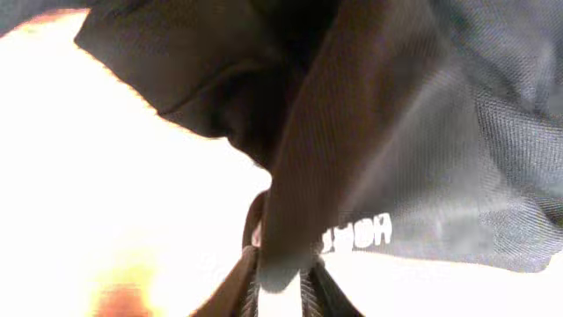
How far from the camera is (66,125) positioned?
127 millimetres

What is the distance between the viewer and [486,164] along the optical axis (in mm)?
151

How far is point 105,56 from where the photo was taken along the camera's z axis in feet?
0.354

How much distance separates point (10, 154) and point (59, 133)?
0.032 m

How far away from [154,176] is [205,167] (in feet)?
0.091

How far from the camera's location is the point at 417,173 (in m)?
0.145

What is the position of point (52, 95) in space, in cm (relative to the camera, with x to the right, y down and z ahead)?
(-9.6, -2.7, 11.8)

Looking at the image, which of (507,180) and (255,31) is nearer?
(255,31)

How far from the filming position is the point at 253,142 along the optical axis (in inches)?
5.20

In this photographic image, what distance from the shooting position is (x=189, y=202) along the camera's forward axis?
15.6 centimetres

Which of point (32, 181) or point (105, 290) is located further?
point (105, 290)

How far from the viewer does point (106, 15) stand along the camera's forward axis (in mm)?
99

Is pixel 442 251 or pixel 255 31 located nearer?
pixel 255 31

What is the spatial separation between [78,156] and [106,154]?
1.4 centimetres

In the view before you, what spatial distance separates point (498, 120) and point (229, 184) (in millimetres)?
139

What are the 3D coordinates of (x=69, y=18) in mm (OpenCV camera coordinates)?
(-75, -49, 100)

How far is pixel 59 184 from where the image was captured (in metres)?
0.149

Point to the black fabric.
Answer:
(290, 219)
